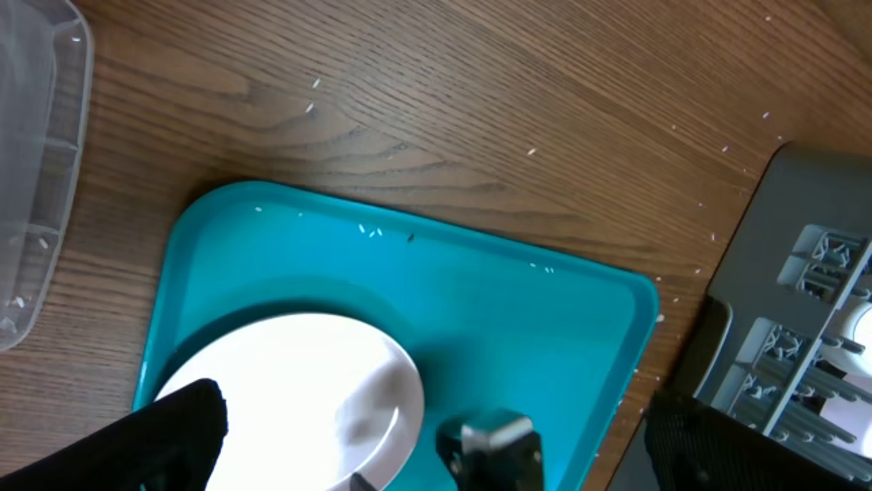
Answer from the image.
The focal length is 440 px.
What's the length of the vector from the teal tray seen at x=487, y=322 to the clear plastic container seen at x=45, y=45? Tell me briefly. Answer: I get 12.4 in.
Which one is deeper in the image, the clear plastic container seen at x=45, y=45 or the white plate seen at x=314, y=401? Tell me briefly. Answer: The white plate is deeper.
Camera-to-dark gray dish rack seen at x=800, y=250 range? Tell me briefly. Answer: About 15.6 in.
